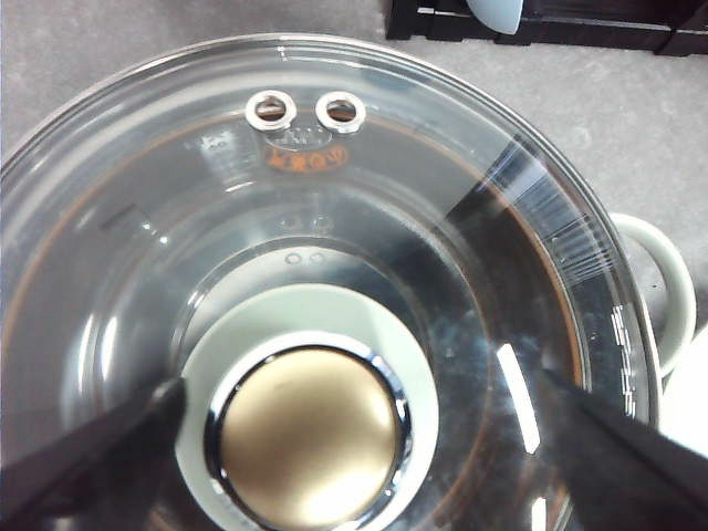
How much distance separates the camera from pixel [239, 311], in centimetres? Close to 13cm.
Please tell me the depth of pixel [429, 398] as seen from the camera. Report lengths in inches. I'd say 5in.
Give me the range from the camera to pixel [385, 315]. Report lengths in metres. 0.13m.
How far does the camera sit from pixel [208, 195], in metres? The camera is 0.19m from pixel [208, 195].
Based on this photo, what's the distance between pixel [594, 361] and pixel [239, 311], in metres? About 0.13m apart.
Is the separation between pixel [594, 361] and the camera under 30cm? yes
